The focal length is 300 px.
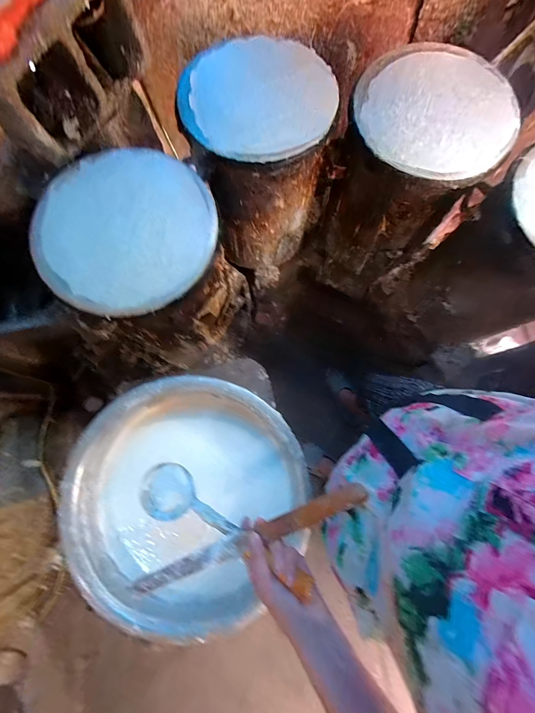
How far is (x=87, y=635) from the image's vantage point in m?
1.26

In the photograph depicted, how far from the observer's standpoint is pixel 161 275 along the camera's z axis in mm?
605

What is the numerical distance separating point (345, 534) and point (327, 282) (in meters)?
1.09

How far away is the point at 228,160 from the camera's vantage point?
0.70 meters

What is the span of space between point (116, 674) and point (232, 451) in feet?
4.18

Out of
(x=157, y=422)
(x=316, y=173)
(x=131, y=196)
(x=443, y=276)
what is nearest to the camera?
(x=131, y=196)

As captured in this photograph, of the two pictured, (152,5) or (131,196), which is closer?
(131,196)

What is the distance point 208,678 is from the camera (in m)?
1.22

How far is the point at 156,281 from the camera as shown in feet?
1.97

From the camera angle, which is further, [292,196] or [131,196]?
[292,196]

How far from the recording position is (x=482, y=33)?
978 mm

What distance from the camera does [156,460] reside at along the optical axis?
2.409 ft

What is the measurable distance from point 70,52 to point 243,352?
41.10 inches

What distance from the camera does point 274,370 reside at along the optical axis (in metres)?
1.40

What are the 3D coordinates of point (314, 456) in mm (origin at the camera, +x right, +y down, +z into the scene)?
(199, 424, 1269)

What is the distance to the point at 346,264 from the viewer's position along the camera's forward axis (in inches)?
45.69

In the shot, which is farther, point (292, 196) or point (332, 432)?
point (332, 432)

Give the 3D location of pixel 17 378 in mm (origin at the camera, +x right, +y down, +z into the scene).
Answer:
(-872, 77, 1047)

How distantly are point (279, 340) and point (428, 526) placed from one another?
1223mm

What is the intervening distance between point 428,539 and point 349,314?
1.24 metres

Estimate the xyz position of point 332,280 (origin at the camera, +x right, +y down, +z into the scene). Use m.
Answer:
(0.282, -0.330, 1.301)

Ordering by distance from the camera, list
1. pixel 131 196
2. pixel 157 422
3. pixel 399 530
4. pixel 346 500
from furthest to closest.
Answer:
pixel 157 422
pixel 131 196
pixel 346 500
pixel 399 530

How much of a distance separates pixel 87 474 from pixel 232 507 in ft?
1.08
